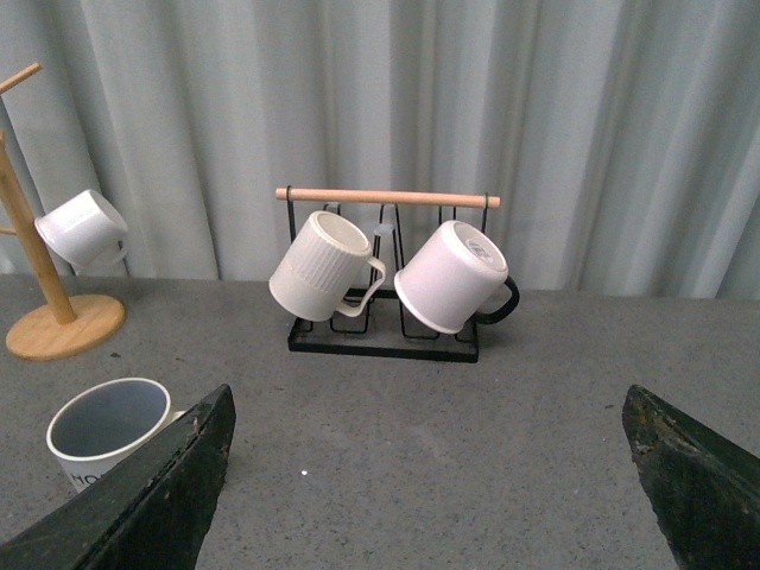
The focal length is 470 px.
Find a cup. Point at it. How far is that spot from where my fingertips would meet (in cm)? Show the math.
Where the fingertips would meet: at (417, 397), depth ≈ 10.0 cm
Cup: at (325, 258), depth ≈ 48.3 cm
Ahead = object depth − fingertip depth = 48.3 − 10.0 = 38.3 cm
Right of the fingertips ≈ -6.4 cm
Down from the fingertips ≈ -5.6 cm
Total distance = √(ahead² + right² + down²) = √(38.3² + (-6.4)² + (-5.6)²) = 39.2 cm
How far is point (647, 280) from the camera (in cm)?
68.6
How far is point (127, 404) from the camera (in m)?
0.383
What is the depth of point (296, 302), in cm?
50.8
